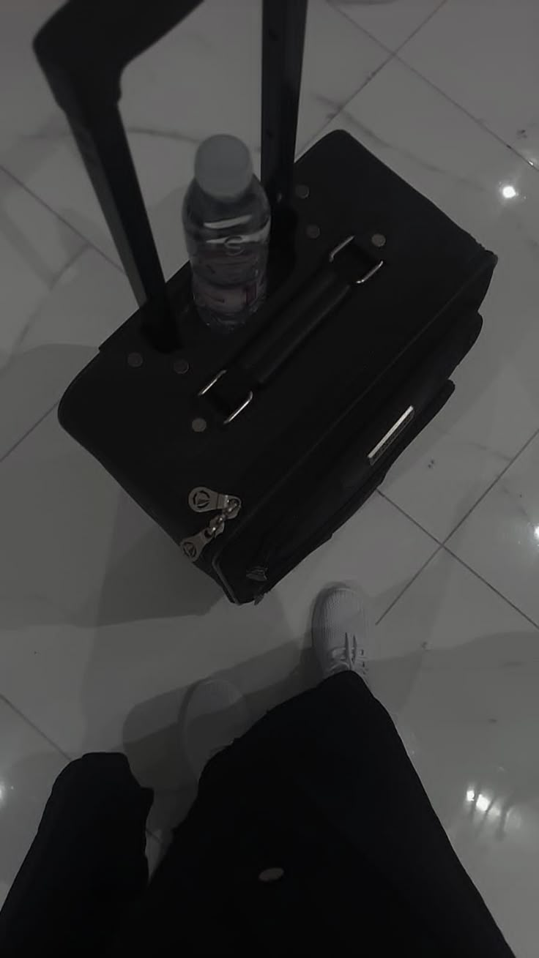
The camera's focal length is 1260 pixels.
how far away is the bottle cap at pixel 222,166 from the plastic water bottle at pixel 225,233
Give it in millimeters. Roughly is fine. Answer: 66mm
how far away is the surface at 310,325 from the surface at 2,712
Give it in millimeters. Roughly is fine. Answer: 564mm
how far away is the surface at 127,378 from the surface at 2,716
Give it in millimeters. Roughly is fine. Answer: 468mm
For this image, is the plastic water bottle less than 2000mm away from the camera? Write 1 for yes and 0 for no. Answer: 1
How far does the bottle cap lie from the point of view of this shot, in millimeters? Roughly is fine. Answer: 806mm
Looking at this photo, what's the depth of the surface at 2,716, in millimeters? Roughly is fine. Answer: 1269mm
